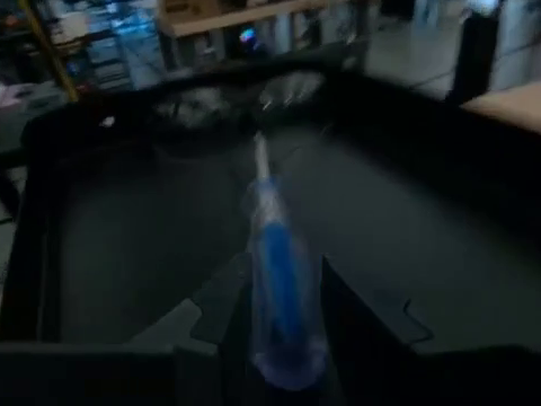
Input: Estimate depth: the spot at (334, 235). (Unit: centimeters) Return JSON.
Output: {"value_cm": 17.8}
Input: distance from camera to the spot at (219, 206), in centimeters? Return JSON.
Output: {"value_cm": 20.1}
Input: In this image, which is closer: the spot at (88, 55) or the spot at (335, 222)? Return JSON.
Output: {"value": "spot at (335, 222)"}
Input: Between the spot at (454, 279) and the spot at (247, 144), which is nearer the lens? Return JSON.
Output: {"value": "spot at (454, 279)"}
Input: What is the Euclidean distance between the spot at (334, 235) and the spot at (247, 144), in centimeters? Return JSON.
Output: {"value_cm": 11.0}
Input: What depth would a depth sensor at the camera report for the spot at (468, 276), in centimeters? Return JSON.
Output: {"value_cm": 14.8}
